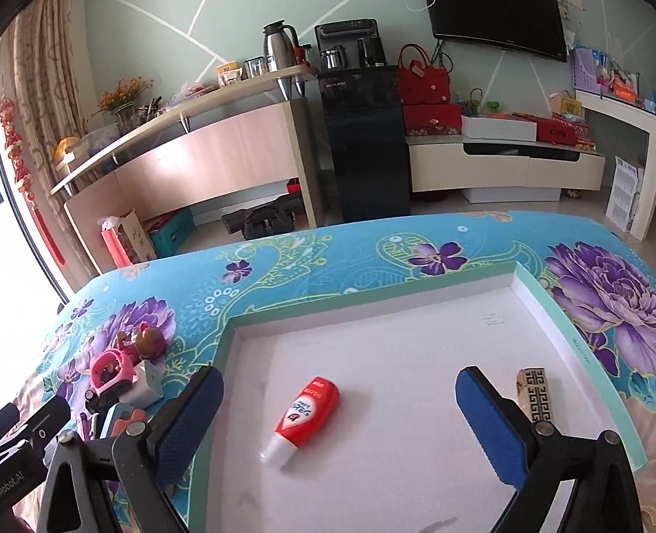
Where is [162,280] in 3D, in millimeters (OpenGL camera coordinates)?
(-263, -17, -393)

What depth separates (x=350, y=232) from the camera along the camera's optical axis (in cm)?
37.7

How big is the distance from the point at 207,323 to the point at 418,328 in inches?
8.76

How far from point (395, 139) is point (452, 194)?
1.782ft

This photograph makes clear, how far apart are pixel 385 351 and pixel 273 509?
0.15 m

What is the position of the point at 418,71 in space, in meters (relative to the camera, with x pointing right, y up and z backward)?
(0.426, 0.964, -1.086)

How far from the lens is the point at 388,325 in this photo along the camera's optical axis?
0.799 ft

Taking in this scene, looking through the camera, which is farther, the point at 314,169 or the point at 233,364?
the point at 314,169

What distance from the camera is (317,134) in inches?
53.15

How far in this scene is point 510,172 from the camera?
3.714ft

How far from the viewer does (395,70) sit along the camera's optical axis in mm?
891

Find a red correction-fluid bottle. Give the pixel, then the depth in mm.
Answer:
[305, 416], 167 mm

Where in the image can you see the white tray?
[578, 344]

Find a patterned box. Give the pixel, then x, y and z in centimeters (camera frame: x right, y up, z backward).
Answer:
(537, 396), at (14.3, -8.5, -13.7)

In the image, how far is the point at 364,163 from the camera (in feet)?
3.81

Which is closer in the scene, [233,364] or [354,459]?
[354,459]

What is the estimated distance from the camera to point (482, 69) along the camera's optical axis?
3.724 feet

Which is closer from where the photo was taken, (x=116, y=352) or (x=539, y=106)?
(x=116, y=352)

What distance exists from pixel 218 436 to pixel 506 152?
1.49 m

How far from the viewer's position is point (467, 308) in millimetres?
238
